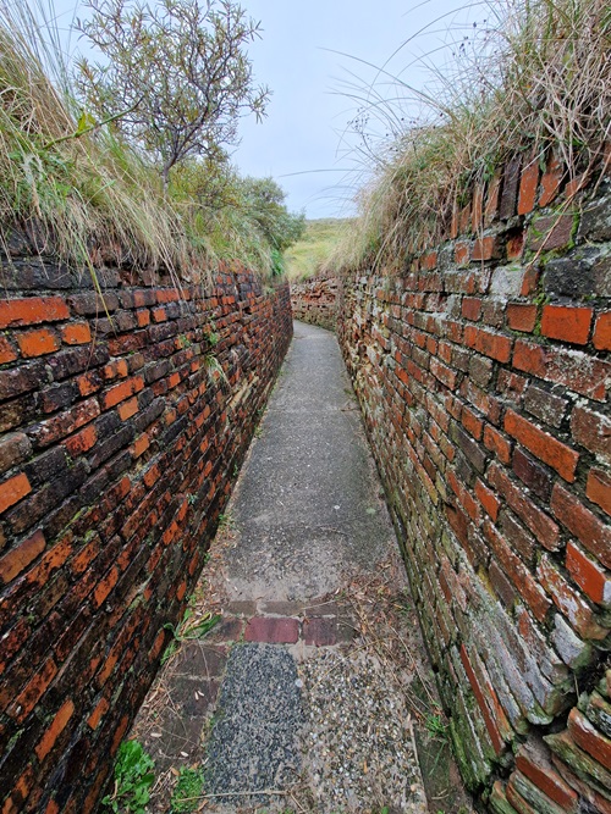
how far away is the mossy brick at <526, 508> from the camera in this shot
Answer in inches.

25.5in.

